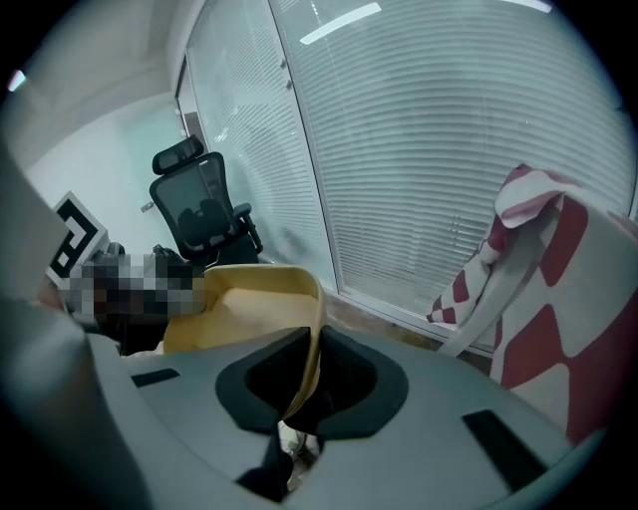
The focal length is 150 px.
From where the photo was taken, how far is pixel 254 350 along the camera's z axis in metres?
0.068

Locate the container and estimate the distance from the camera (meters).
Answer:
(250, 310), 0.155 meters

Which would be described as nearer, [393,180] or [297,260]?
[393,180]

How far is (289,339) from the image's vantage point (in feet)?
0.266

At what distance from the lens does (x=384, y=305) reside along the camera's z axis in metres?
0.722

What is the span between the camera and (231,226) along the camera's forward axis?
885mm

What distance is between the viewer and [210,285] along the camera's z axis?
160 millimetres

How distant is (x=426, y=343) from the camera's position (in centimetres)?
56.0

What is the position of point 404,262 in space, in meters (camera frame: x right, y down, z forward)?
(0.330, 0.045, 0.528)

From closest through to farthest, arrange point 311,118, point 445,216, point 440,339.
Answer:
point 445,216, point 311,118, point 440,339

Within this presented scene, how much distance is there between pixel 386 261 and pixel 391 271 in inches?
2.07

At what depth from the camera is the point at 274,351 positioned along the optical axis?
6.8cm

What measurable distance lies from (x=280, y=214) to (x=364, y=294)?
0.657m

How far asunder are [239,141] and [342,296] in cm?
110.5

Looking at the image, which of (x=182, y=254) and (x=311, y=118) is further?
(x=182, y=254)

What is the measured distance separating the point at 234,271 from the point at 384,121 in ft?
1.556

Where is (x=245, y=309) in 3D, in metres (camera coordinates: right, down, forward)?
(-0.083, 0.067, 0.156)

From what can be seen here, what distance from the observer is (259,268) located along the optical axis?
0.149m
